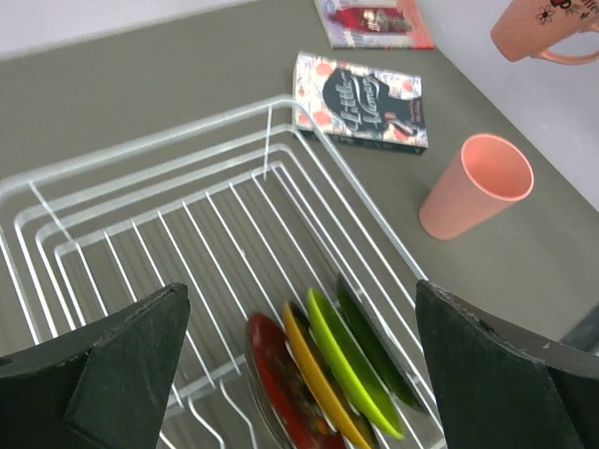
<question>How far forward, along the gripper's axis, is the salmon mug @ <530, 25> from the tips of the jaws? A rough figure will do. Tell me briefly.</question>
<answer>Measured along the approach axis, the fingertips are short of the salmon mug @ <530, 25> by 12in.</answer>
<question>For alignment with the lime-green plate @ <348, 364>, is a left correction of the hand required? Return a boolean.</question>
<answer>false</answer>
<question>How far does the red plate @ <319, 446> sit from the gripper fingertips? A rough figure will do. Tell me briefly.</question>
<answer>Right now, the red plate @ <319, 446> is 9in from the gripper tips.</answer>
<question>Figure out whether the salmon mug @ <530, 25> lies left or right of the hand. Tell me briefly.</question>
<answer>From the hand's current position, the salmon mug @ <530, 25> is to the right.</answer>
<question>Tell me how far into the scene the lime-green plate @ <348, 364> sits, measured from the camera. A rough figure will do. Tell me briefly.</question>
<answer>The camera is separated from the lime-green plate @ <348, 364> by 12in.</answer>
